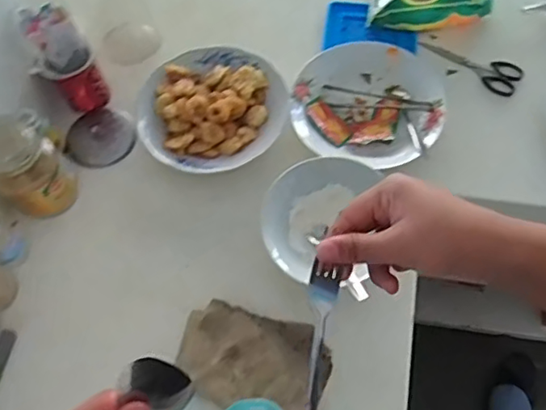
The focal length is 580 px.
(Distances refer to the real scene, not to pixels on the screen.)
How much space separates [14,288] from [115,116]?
260 millimetres

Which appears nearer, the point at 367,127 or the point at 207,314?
the point at 207,314

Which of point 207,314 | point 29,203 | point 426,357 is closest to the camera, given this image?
point 207,314

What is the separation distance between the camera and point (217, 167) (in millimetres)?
744

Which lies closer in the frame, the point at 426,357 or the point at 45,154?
the point at 45,154

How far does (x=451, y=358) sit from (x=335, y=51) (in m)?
0.827

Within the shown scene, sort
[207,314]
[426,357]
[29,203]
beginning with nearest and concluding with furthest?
[207,314] → [29,203] → [426,357]

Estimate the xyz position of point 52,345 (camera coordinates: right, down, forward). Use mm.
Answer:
(-246, 159, 694)

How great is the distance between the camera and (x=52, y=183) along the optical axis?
72.8 centimetres

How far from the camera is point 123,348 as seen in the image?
69.1 centimetres

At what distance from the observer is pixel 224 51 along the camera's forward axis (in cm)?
82.6

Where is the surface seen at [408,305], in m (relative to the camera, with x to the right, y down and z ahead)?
(0.156, 0.115, 0.653)

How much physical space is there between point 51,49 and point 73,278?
0.942ft

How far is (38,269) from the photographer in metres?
0.740

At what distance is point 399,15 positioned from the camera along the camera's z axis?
0.828m

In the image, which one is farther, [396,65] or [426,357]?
[426,357]

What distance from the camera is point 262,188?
710mm

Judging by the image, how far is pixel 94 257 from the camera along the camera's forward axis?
2.414 feet

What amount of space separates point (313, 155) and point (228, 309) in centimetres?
21.8

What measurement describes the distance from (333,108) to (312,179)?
0.420 ft

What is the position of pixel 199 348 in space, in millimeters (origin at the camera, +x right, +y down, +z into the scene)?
(-78, 157, 655)

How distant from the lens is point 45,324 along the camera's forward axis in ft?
2.310

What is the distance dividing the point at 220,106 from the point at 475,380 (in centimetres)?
92.5
